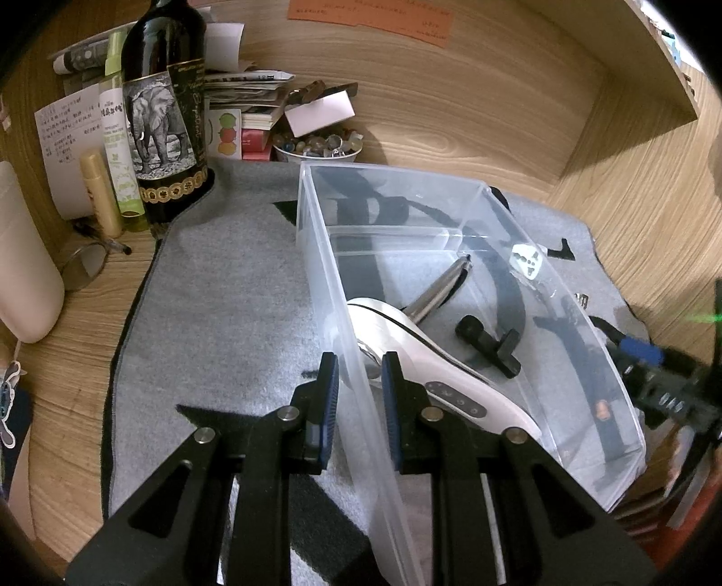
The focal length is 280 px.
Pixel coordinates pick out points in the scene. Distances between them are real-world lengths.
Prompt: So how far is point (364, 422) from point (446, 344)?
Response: Estimated: 12.7 cm.

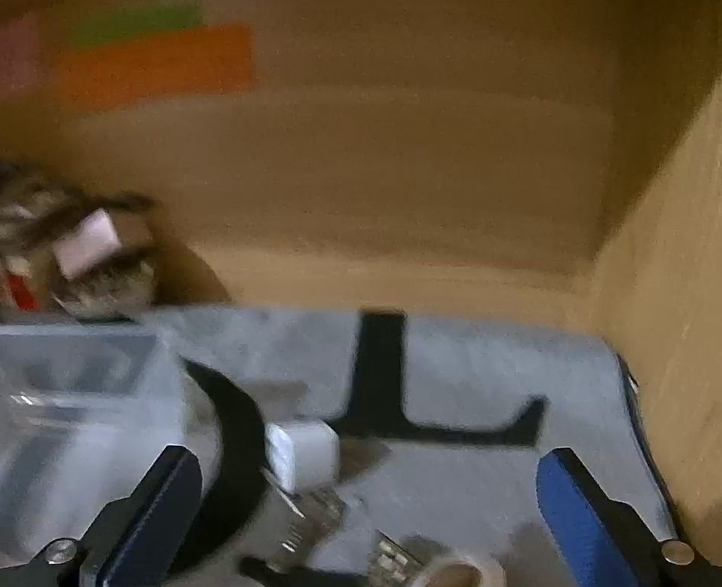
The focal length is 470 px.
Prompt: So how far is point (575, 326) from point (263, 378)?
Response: Estimated: 30.5 cm.

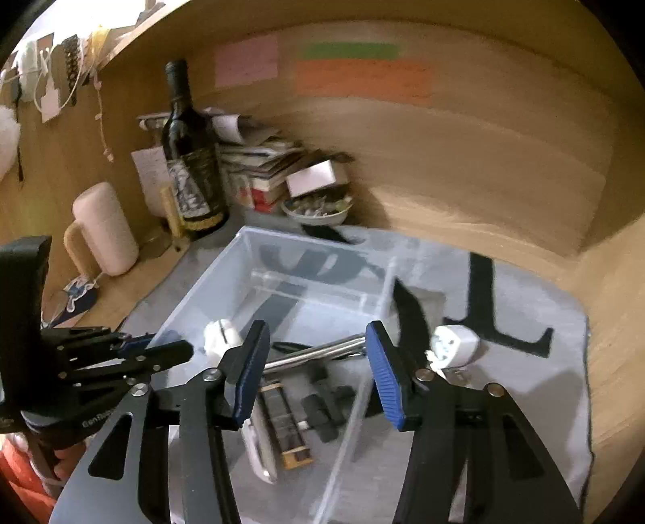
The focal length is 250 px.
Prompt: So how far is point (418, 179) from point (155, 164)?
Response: Estimated: 44.0 cm.

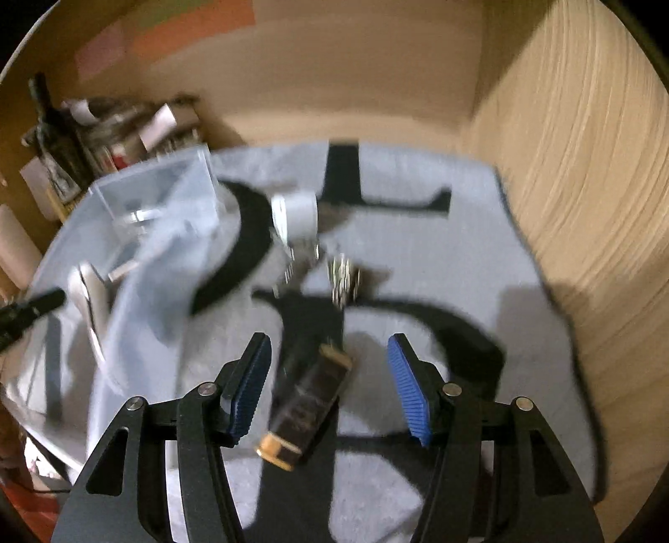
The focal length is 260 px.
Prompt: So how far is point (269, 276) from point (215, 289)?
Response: Estimated: 4.6 cm.

